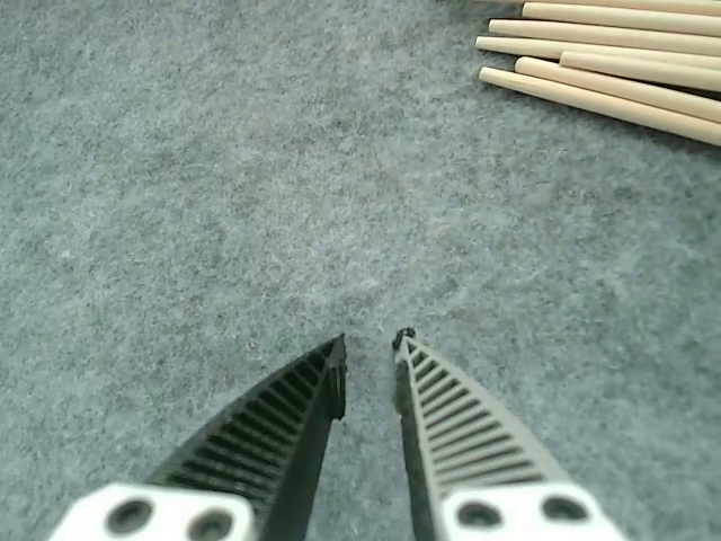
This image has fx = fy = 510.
distance between the loose pale wooden chopsticks seen at (608, 69) and the spot at (690, 281) = 7.1 cm
the loose pale wooden chopsticks seen at (608, 69) depth = 16.1 cm
the spot at (453, 484) to the spot at (642, 428) dist = 7.8 cm
camera depth of the spot at (72, 78) = 25.5 cm
